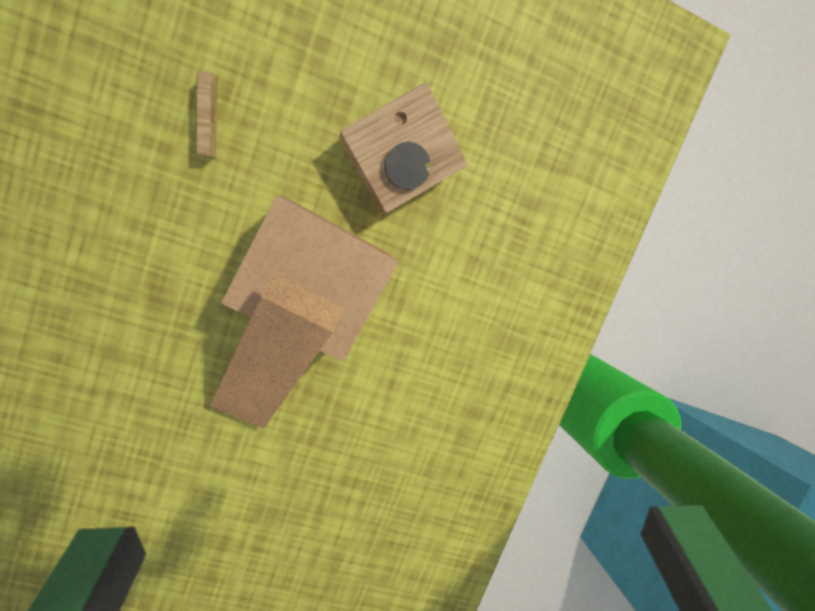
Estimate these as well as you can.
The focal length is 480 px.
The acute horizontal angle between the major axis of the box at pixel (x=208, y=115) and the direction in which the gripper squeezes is 84°.
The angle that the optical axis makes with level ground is 76°.
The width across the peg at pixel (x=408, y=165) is 3.3 cm.
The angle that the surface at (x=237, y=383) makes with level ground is 39°.
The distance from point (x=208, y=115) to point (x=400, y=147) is 13.9 cm.
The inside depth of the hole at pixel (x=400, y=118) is 0.5 cm.
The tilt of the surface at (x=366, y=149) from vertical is 90°.
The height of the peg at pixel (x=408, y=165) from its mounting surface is 0.8 cm.
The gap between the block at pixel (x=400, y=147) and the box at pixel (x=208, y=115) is 9.1 cm.
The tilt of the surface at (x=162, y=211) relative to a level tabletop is 0°.
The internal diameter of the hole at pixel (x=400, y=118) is 0.9 cm.
